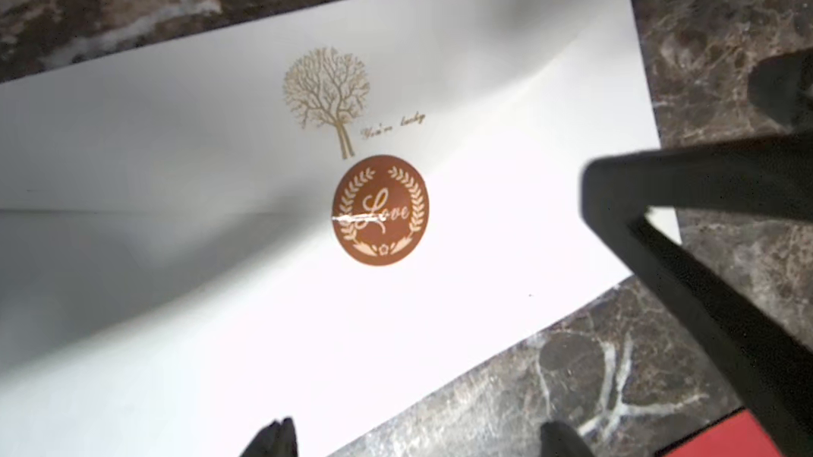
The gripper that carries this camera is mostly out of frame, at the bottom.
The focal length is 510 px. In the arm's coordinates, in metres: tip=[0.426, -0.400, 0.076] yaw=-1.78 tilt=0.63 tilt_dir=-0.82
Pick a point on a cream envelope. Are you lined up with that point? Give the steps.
Cream envelope: at (138, 296)
Spot straight below the gripper: (334, 352)
Gap right in the picture ≈ -0.049 m
Gap up in the picture ≈ 0.019 m
Picture right, in the arm's axes = (cos(yaw), sin(yaw)) = (cos(-1.78), sin(-1.78)) = (-0.208, -0.978)
Picture up, in the arm's axes = (-sin(yaw), cos(yaw)) = (0.978, -0.208)
Move = gap right · picture right + gap up · picture up = -0.049 · (-0.208, -0.978) + 0.019 · (0.978, -0.208) = (0.029, 0.044) m
Target = tip + move = (0.426, -0.400) + (0.029, 0.044) = (0.455, -0.356) m
Distance to move = √(0.029² + 0.044²) = 0.053 m
Lined up (within 0.02 m)? 0.053 ≥ 0.02, so no
